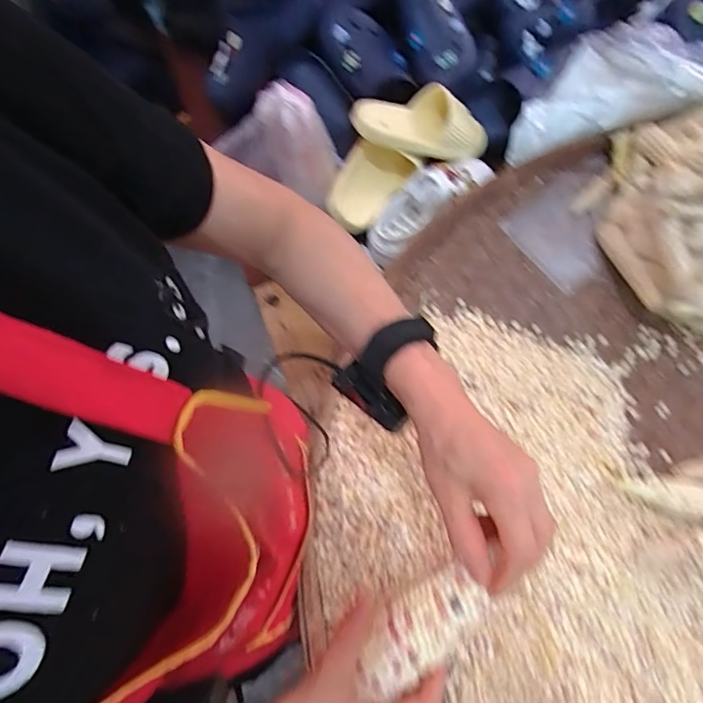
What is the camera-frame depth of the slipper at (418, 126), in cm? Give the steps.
Edges: (349, 114), (486, 134)
Physical size parallel to the image plane ~ 22.4 cm
Size in pixels = sqrt((486 - 349)**2 + (134 - 114)**2) = 138 px
Focal length ~ 440 px
Depth = focal length * physical size / size in pixels = 440 * 22.4 / 138 = 71.4 cm
